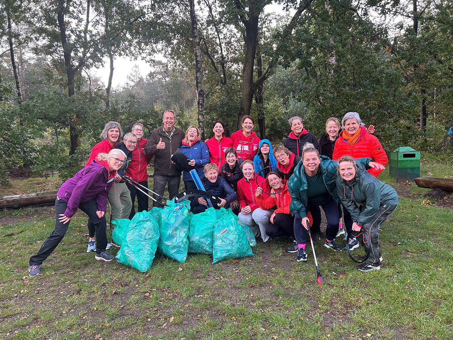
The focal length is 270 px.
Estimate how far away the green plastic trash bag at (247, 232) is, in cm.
396.5
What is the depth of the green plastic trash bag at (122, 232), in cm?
357.4
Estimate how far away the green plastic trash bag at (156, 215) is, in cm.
369.3
